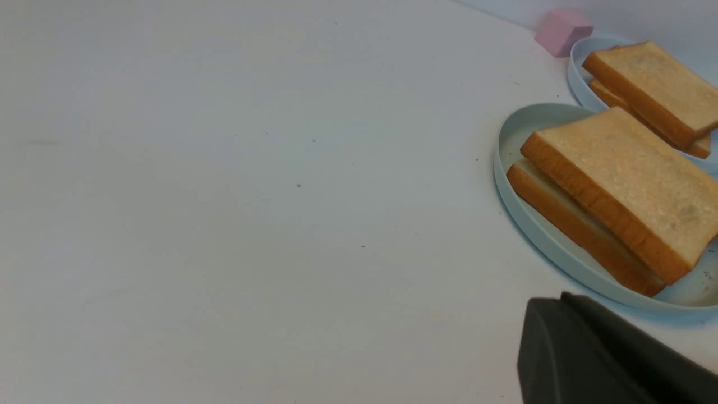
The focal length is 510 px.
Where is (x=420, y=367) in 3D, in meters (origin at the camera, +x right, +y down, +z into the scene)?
(0.027, 0.074, 0.235)

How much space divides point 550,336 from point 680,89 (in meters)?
0.445

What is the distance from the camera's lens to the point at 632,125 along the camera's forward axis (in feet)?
1.174

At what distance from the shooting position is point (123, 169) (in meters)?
0.261

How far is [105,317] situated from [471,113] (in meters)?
0.288

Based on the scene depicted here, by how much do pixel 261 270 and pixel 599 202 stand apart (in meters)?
0.195

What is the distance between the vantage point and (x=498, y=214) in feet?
1.055

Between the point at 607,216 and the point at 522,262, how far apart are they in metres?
0.055

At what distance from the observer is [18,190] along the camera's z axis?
0.774 ft

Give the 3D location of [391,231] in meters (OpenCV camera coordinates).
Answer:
(0.017, 0.013, 0.286)

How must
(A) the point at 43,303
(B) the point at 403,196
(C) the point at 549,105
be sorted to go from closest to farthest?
(A) the point at 43,303, (B) the point at 403,196, (C) the point at 549,105

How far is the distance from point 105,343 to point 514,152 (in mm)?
281

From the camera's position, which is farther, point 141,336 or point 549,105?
point 549,105

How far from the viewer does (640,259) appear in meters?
0.294

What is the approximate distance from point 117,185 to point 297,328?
0.116 meters

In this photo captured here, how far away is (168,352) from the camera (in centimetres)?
20.7

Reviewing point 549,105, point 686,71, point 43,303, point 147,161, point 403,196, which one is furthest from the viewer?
point 686,71

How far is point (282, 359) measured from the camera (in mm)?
218

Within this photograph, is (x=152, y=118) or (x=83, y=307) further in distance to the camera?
(x=152, y=118)

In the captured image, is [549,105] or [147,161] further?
[549,105]

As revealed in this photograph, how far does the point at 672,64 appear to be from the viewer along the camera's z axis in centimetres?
47.9

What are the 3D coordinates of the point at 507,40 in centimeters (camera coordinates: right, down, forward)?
(14.3, -16.4, 49.8)

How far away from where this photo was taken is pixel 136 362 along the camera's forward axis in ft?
0.658
